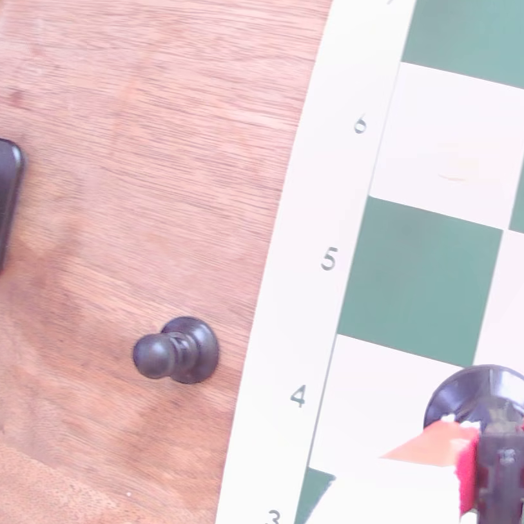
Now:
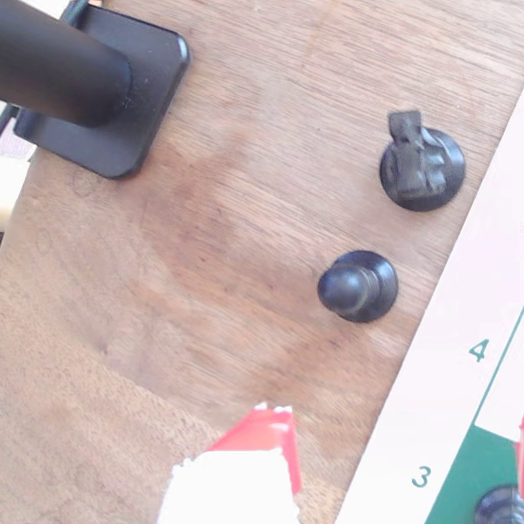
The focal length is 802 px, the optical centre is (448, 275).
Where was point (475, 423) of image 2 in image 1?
[310, 465]
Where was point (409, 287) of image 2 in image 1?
[228, 344]
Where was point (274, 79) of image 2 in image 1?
[91, 170]
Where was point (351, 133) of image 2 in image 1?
[157, 208]
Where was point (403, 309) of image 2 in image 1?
[227, 365]
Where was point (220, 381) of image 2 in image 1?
[91, 446]
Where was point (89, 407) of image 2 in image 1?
out of view
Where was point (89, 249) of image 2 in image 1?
out of view
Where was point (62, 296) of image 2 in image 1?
out of view
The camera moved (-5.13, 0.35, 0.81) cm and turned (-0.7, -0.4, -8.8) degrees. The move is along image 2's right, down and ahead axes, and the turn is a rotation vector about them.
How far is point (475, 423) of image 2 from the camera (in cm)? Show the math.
Same point in image 1: (310, 465)
Lens distortion: too large to triangulate
Estimated depth ~ 20.1 cm
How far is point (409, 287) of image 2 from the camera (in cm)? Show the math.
Same point in image 1: (228, 344)
Lens distortion: too large to triangulate
Estimated depth ~ 20.3 cm
